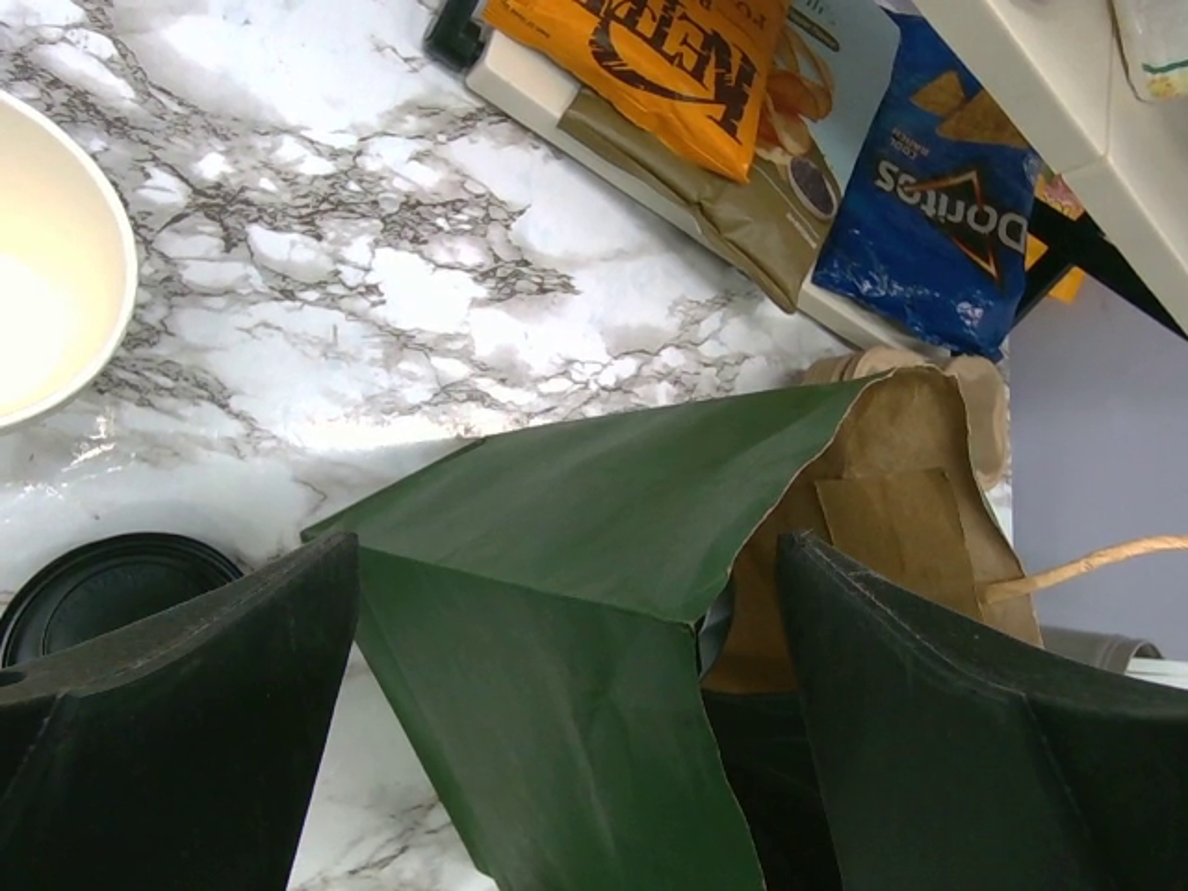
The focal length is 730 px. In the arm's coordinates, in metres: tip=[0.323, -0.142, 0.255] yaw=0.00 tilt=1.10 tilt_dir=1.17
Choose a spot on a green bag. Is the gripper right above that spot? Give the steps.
Green bag: at (546, 567)
Spot straight below the gripper: (279, 531)
Gap right in the image ~ 0.010 m
Gap up in the image ~ -0.006 m
Image right, in the arm's axes = (cos(yaw), sin(yaw)) = (cos(0.00), sin(0.00)) = (1.000, 0.000)
Image up, in the arm's axes = (-sin(yaw), cos(yaw)) = (0.000, 1.000)
Move = gap right * image right + gap up * image up = 0.010 * (1.000, 0.000) + (-0.006) * (0.000, 1.000) = (0.010, -0.006) m
Target = tip + move = (0.323, -0.142) + (0.010, -0.006) = (0.333, -0.148) m
Length of the move = sqrt(0.010**2 + (-0.006)**2) = 0.012 m
Lined up (within 0.02 m)? 0.012 < 0.02, so yes
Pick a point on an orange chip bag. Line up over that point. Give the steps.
Orange chip bag: at (682, 65)
Spot straight below the gripper: (279, 531)
Gap right in the image ~ 0.178 m
Gap up in the image ~ 0.253 m
Image right, in the arm's axes = (cos(yaw), sin(yaw)) = (cos(0.00), sin(0.00)) = (1.000, 0.000)
Image up, in the arm's axes = (-sin(yaw), cos(yaw)) = (0.000, 1.000)
Move = gap right * image right + gap up * image up = 0.178 * (1.000, 0.000) + 0.253 * (0.000, 1.000) = (0.178, 0.253) m
Target = tip + move = (0.323, -0.142) + (0.178, 0.253) = (0.501, 0.111) m
Length of the move = sqrt(0.178**2 + 0.253**2) = 0.309 m
Lined up to begin with (within 0.02 m)? 0.309 >= 0.02, so no
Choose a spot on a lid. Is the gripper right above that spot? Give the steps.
Lid: at (117, 580)
Spot straight below the gripper: (279, 531)
Gap right in the image ~ -0.065 m
Gap up in the image ~ -0.018 m
Image right, in the arm's axes = (cos(yaw), sin(yaw)) = (cos(0.00), sin(0.00)) = (1.000, 0.000)
Image up, in the arm's axes = (-sin(yaw), cos(yaw)) = (0.000, 1.000)
Move = gap right * image right + gap up * image up = -0.065 * (1.000, 0.000) + (-0.018) * (0.000, 1.000) = (-0.065, -0.018) m
Target = tip + move = (0.323, -0.142) + (-0.065, -0.018) = (0.258, -0.160) m
Length of the move = sqrt((-0.065)**2 + (-0.018)**2) = 0.067 m
Lined up (within 0.02 m)? 0.067 >= 0.02, so no
